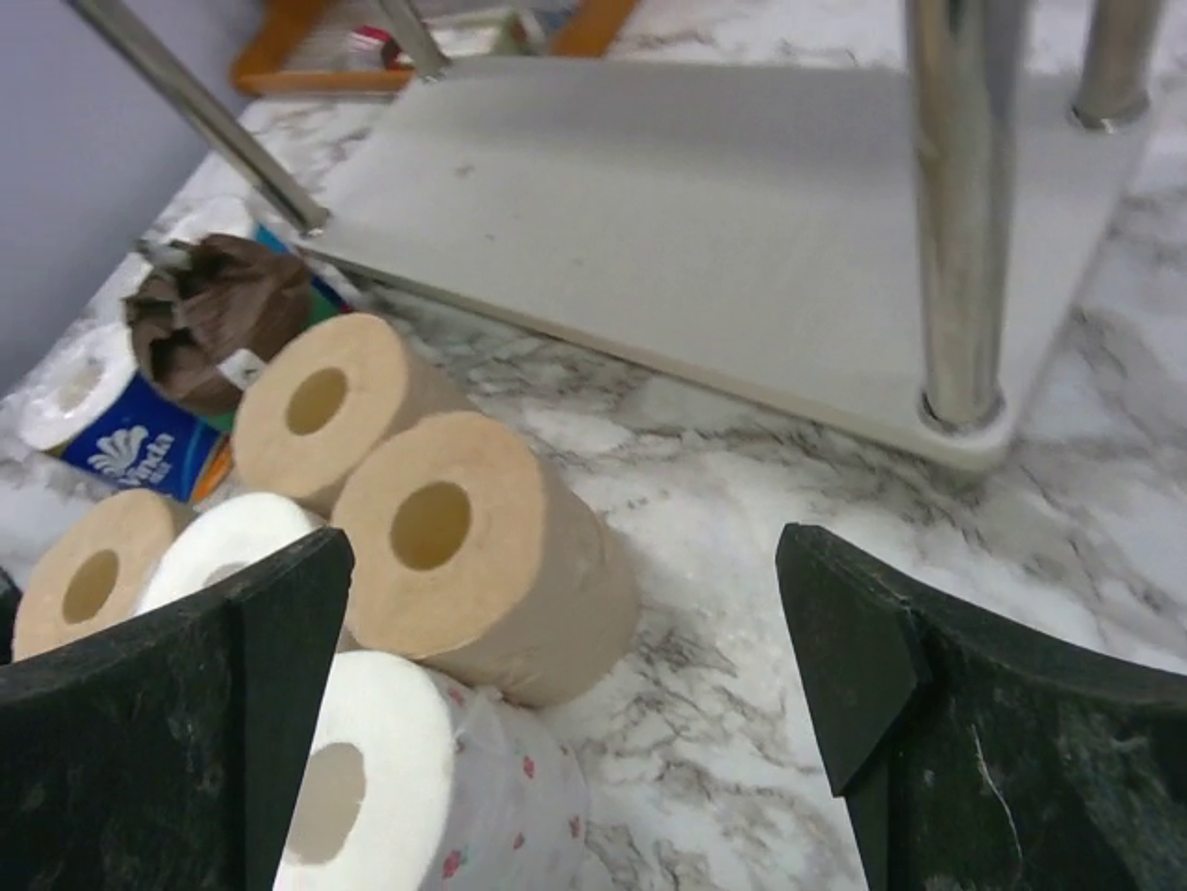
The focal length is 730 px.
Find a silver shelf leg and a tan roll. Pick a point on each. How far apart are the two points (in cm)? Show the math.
Silver shelf leg: at (967, 45), depth ≈ 15.0 cm
Tan roll: at (492, 580), depth ≈ 28.2 cm
Difference in the image plane ≈ 17.8 cm
Depth difference = 28.2 − 15.0 = 13.2 cm
Total distance = √(difference in the image plane² + depth difference²) = √(17.8² + 13.2²) = 22.2 cm
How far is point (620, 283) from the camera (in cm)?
38.7
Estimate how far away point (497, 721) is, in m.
0.281
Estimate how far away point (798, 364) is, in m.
0.321
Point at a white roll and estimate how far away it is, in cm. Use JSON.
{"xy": [438, 787], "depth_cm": 24.2}
